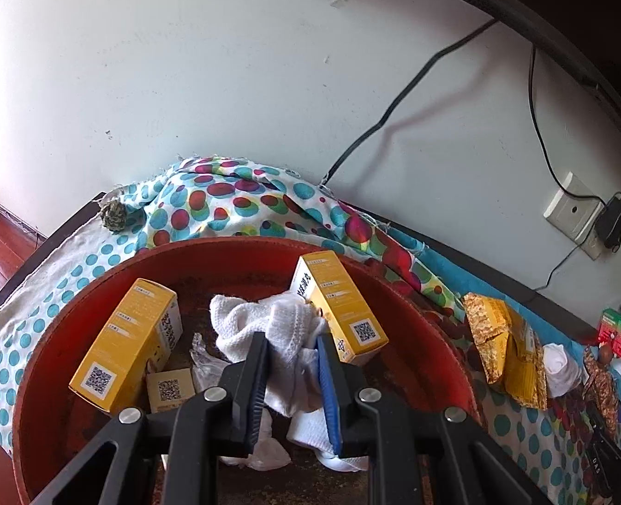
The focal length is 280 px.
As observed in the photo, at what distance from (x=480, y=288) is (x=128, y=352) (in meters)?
0.372

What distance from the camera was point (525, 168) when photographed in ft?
0.936

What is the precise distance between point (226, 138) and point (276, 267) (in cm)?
23.6

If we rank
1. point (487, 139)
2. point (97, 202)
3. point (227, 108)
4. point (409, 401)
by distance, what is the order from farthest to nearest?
point (97, 202), point (227, 108), point (487, 139), point (409, 401)

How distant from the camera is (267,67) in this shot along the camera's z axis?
0.297 meters

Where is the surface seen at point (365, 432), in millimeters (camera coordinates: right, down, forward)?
(16, 48, 64)

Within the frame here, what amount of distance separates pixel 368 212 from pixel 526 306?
29.9 cm

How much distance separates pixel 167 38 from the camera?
27.9cm

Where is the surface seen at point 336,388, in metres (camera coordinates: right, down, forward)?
(0.008, 0.040, 0.077)

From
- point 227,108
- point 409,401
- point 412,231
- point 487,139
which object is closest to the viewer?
point 409,401

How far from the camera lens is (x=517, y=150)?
0.276 metres

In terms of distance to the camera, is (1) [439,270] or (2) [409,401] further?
(1) [439,270]

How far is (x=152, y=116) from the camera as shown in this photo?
1.198 feet

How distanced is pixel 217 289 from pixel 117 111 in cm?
40.5

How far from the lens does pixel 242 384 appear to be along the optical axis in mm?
78

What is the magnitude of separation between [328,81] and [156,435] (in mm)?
355

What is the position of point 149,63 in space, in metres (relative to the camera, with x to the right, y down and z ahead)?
(-0.235, -0.293, 0.306)

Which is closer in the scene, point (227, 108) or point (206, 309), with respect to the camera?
point (206, 309)

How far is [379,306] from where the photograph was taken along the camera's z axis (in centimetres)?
24.1

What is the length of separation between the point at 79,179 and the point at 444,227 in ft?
2.490

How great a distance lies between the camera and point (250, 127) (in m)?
0.354

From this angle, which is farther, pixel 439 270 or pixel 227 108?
pixel 227 108

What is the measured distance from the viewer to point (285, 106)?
12.87 inches
